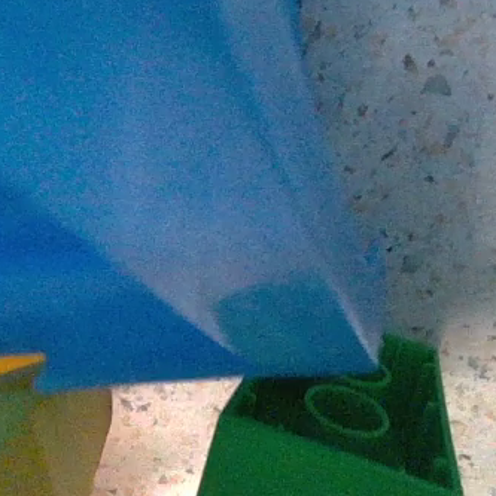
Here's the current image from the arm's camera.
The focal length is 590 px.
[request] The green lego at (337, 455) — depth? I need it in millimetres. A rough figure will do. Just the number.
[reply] 73
